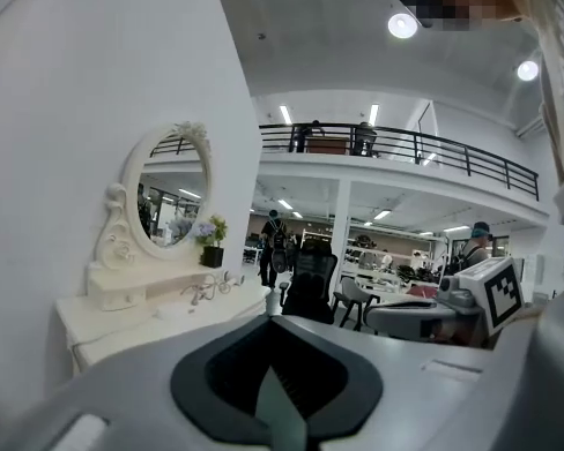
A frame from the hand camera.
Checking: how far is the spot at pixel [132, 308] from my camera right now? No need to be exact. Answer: Approximately 0.5 m
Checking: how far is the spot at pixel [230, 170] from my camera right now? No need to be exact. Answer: Approximately 1.2 m
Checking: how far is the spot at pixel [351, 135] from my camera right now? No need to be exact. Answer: Approximately 3.3 m
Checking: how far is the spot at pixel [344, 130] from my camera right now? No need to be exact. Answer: Approximately 3.5 m
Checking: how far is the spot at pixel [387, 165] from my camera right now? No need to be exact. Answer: Approximately 2.9 m
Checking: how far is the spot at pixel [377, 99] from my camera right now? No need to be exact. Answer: Approximately 3.8 m
